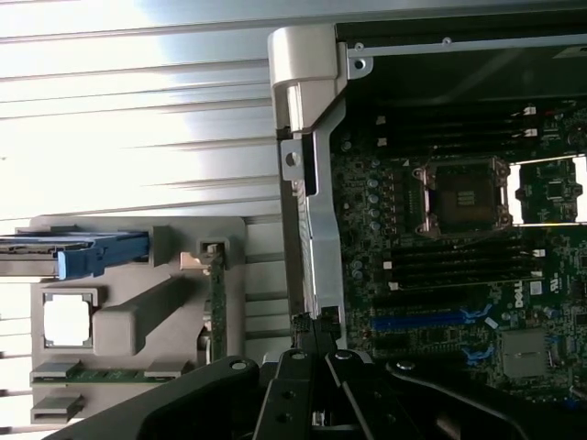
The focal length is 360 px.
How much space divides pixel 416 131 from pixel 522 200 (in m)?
0.12

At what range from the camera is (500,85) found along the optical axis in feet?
1.00

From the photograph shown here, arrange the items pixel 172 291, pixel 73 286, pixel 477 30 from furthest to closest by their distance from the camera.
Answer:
pixel 73 286 > pixel 172 291 > pixel 477 30

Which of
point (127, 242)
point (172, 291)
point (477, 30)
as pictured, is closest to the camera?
point (477, 30)

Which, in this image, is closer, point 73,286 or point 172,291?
point 172,291

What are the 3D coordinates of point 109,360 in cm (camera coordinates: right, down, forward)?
(-18.7, 14.0, 36.7)

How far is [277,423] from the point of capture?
2.90 inches

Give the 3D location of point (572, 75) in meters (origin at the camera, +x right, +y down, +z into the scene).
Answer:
(0.230, -0.122, 0.293)

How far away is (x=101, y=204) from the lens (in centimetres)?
37.0

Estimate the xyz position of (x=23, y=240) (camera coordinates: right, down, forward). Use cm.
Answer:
(-18.0, 1.1, 23.8)

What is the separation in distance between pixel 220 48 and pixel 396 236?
0.26m

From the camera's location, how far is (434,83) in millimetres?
288

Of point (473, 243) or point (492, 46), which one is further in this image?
point (473, 243)

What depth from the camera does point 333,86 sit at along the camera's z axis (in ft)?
0.67

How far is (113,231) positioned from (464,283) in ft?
1.16

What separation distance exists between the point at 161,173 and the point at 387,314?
0.27 m

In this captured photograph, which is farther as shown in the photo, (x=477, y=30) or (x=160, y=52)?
(x=160, y=52)

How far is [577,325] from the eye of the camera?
0.36 metres

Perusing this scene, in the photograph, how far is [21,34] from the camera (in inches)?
14.30

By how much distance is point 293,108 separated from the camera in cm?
21.0

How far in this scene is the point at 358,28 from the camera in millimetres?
198

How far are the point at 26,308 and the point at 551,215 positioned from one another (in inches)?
21.39

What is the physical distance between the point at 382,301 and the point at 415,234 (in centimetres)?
7.4
